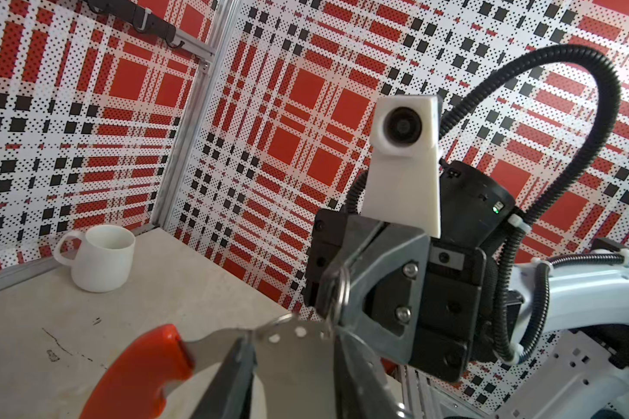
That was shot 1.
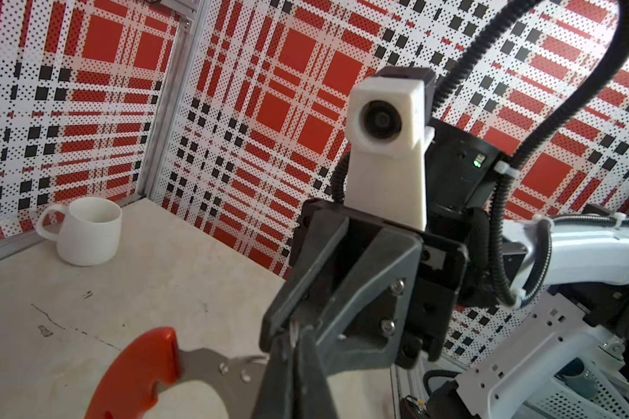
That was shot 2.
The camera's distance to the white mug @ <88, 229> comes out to nineteen inches.
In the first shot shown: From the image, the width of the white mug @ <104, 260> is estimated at six inches.
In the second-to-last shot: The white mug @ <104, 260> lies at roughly twenty inches from the camera.
